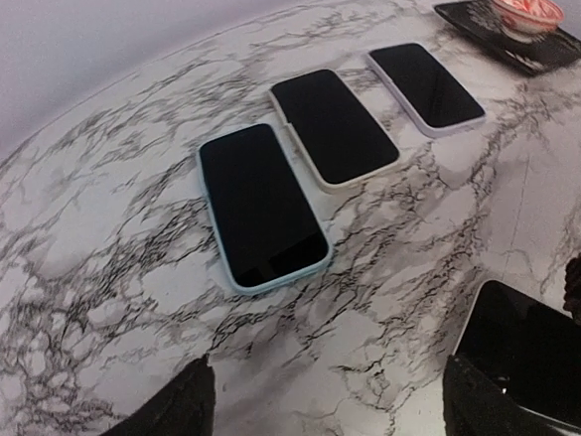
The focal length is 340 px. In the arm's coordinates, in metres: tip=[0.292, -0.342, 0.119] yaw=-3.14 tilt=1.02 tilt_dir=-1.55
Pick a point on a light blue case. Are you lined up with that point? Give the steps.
Light blue case: pixel (248, 291)
Where the gripper would land if lowered straight down: (333, 390)
Gap right in the image: about -0.055 m
Gap up in the image: about 0.064 m
Image right, in the arm's axes = (cos(yaw), sin(yaw)) = (cos(-3.14), sin(-3.14)) = (-1.000, -0.002)
Image up, in the arm's axes = (-sin(yaw), cos(yaw)) = (0.002, -1.000)
Move = gap right * image right + gap up * image up = -0.055 * (-1.000, -0.002) + 0.064 * (0.002, -1.000) = (0.055, -0.064) m
Target = tip + move = (0.292, -0.342) + (0.055, -0.064) = (0.347, -0.406) m
Length of the move = sqrt(0.055^2 + (-0.064)^2) = 0.084 m
Lined up (within 0.02 m)? 0.084 >= 0.02, so no
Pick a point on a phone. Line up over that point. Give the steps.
Phone: pixel (272, 241)
Where the gripper would land if lowered straight down: (333, 390)
Gap right in the image: about -0.041 m
Gap up in the image: about 0.100 m
Image right, in the arm's axes = (cos(yaw), sin(yaw)) = (cos(-3.14), sin(-3.14)) = (-1.000, -0.002)
Image up, in the arm's axes = (-sin(yaw), cos(yaw)) = (0.002, -1.000)
Move = gap right * image right + gap up * image up = -0.041 * (-1.000, -0.002) + 0.100 * (0.002, -1.000) = (0.041, -0.100) m
Target = tip + move = (0.292, -0.342) + (0.041, -0.100) = (0.333, -0.442) m
Length of the move = sqrt(0.041^2 + (-0.100)^2) = 0.108 m
Lined up to begin with (within 0.02 m)? 0.108 >= 0.02, so no
